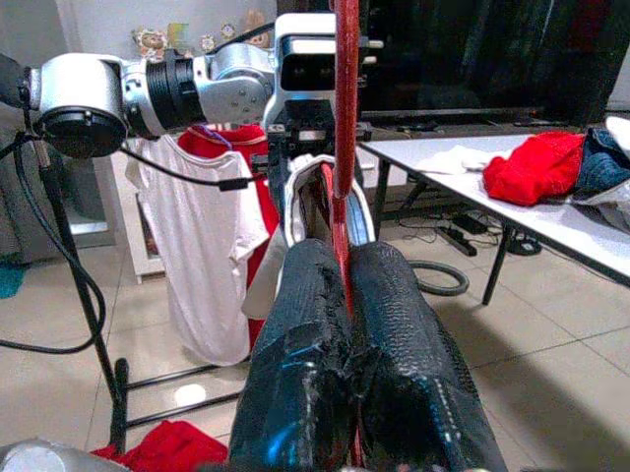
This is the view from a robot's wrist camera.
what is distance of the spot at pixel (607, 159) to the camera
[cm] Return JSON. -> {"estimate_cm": 69.0}
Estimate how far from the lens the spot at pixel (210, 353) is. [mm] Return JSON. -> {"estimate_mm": 1091}
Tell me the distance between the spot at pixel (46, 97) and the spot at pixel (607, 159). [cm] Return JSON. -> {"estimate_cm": 82.0}
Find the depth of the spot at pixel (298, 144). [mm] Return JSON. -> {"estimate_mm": 287}
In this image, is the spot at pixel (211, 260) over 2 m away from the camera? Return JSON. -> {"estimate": false}
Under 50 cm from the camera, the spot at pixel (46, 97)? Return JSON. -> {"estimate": true}
